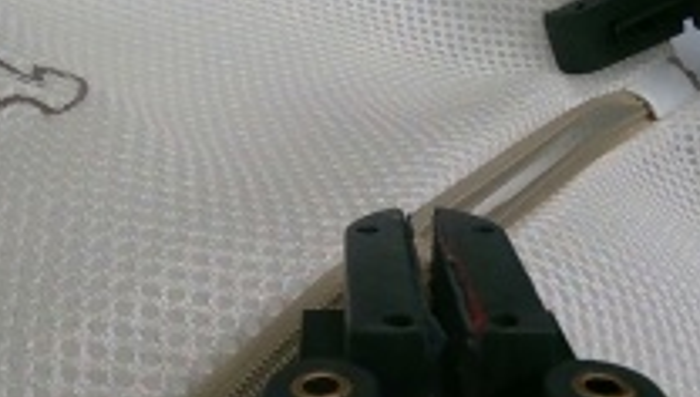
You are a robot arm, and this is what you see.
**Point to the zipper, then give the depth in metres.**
(526, 166), 0.199 m

